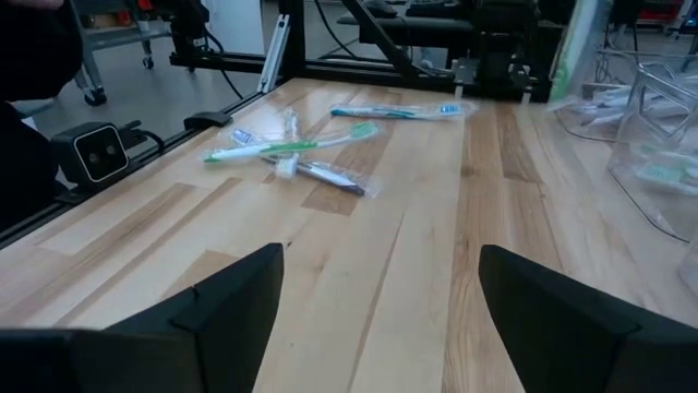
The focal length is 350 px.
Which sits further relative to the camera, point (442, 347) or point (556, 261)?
point (556, 261)

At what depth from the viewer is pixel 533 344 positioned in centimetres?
8.0

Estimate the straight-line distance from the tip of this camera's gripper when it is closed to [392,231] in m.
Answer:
0.182

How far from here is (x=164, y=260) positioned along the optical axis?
254 mm

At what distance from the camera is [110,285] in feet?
0.763

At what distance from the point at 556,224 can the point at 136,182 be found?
38.8 cm

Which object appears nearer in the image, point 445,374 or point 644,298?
point 445,374

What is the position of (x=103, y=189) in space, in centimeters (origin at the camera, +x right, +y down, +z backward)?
(-23.1, -0.8, -33.0)

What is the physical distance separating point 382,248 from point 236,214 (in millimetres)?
129

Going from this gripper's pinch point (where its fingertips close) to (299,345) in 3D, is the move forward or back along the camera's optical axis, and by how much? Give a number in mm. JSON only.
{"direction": "forward", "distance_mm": 91}

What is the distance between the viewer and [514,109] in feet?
1.821

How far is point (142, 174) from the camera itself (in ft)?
1.176

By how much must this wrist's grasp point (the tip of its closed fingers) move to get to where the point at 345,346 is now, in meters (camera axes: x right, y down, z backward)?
(-0.013, 0.065, -0.091)

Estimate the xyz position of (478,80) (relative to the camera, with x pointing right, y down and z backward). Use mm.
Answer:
(218, -199, -597)

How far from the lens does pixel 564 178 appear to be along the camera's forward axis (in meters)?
0.370

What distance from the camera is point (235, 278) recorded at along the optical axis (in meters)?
0.080

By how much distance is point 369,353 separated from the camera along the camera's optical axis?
0.646 ft

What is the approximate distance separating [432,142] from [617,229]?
0.694 feet

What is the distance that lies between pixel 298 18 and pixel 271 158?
1.242 feet

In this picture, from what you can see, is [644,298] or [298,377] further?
[644,298]

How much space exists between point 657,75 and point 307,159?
1.125 ft

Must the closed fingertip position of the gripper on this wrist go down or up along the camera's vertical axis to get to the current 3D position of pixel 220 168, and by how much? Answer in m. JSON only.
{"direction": "up", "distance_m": 0.049}

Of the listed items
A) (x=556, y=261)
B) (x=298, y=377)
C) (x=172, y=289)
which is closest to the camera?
(x=298, y=377)

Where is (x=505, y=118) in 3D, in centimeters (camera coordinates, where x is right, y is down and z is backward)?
(23.0, -11.7, -52.0)

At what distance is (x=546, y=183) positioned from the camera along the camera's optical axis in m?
0.360

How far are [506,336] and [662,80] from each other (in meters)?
0.360

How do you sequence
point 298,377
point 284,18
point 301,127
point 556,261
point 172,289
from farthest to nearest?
point 284,18 > point 301,127 > point 556,261 > point 172,289 > point 298,377
